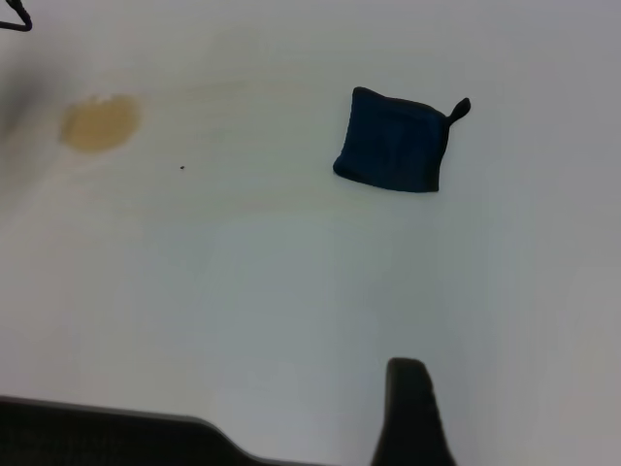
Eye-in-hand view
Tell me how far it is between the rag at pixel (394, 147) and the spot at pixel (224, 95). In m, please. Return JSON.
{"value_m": 0.199}
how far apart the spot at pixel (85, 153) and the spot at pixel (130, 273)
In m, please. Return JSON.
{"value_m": 0.157}
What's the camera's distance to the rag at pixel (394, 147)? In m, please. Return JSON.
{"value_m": 0.616}
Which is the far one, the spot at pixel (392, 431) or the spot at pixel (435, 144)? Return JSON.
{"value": "spot at pixel (435, 144)"}
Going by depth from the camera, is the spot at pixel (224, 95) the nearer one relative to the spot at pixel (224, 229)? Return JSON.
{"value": false}
